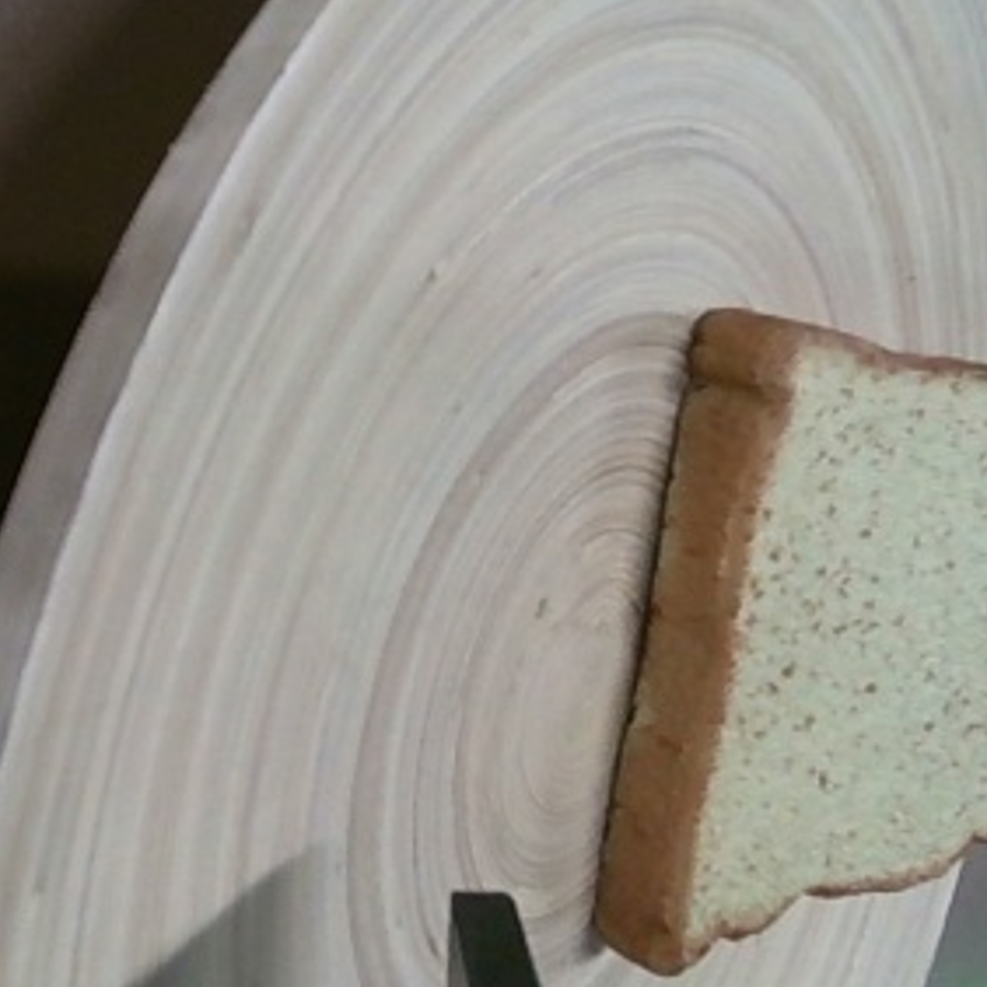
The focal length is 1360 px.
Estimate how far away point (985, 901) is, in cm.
55.1
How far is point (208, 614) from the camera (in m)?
0.134
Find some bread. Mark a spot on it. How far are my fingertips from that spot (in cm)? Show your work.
Where the fingertips would meet: at (226, 958), depth ≈ 16.4 cm
Bread: at (897, 526), depth ≈ 25.2 cm
Ahead = object depth - fingertip depth = 25.2 - 16.4 = 8.8 cm
Right of the fingertips ≈ 12.0 cm
Down from the fingertips ≈ -4.7 cm
Distance = sqrt(ahead^2 + right^2 + down^2) = sqrt(8.8^2 + 12.0^2 + (-4.7)^2) = 15.6 cm
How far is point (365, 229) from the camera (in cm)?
14.0
